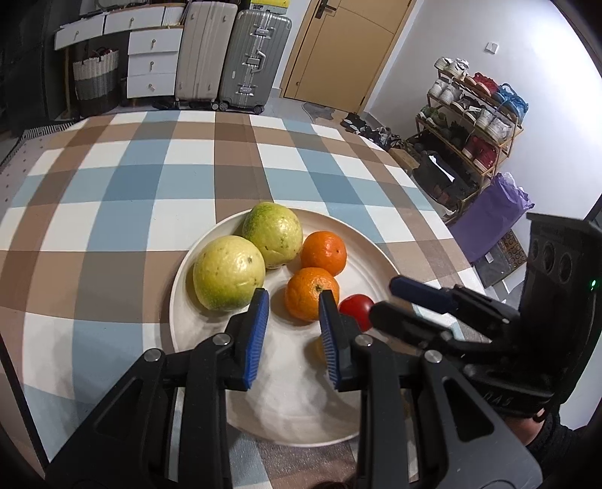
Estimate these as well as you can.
- What is the true 3D distance from pixel column 489, row 233 to pixel column 267, row 386? Round it.
- 1.70 m
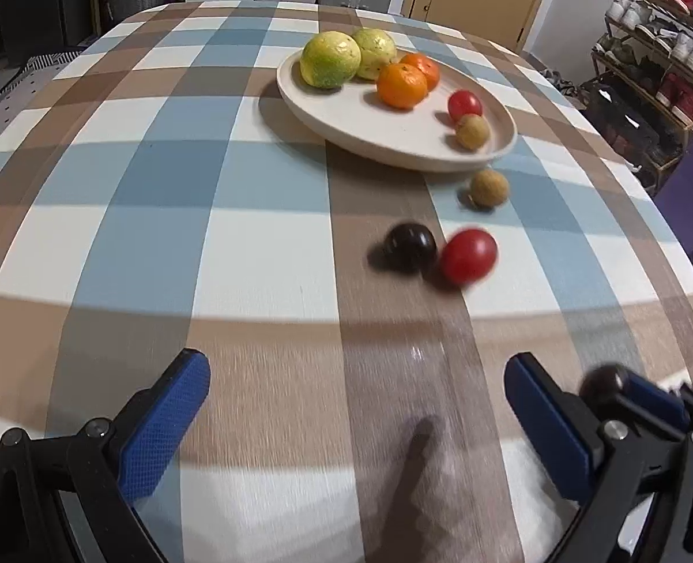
- What is the true 3D distance from pixel column 338, row 272 to pixel column 243, row 21? Round it.
- 0.50 m
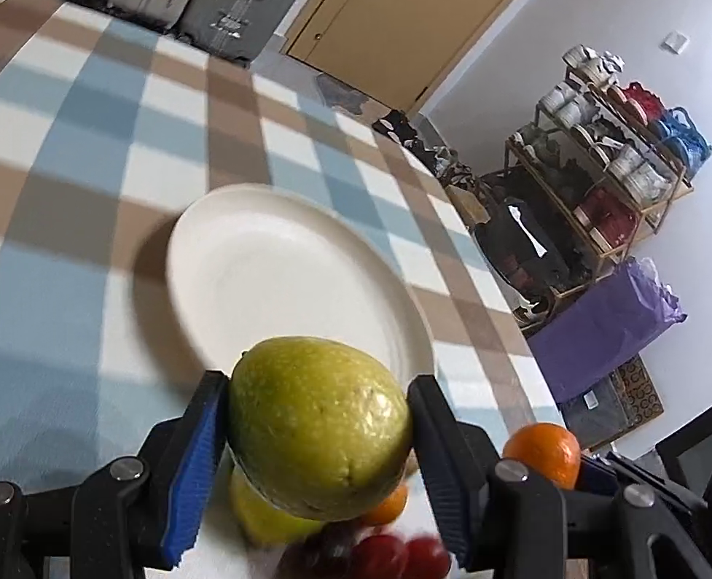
- What is the true 3D distance from pixel column 511, row 186 to pixel column 551, row 93? Round it.
- 0.52 m
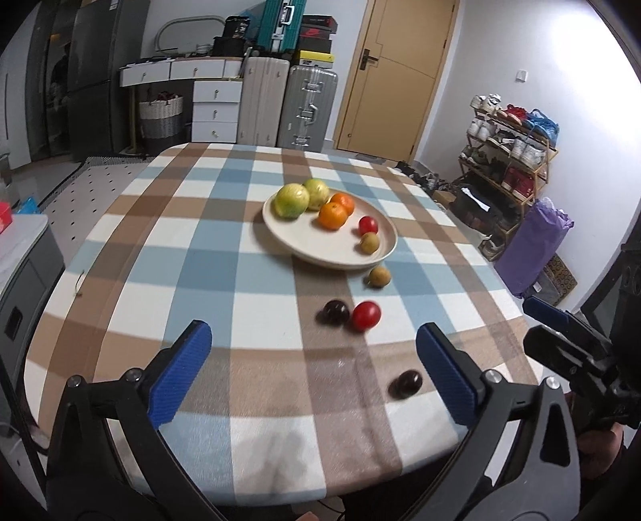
- What is the true 3D distance from pixel column 341, row 116 to pixel column 356, row 209? Round it.
- 2.54 m
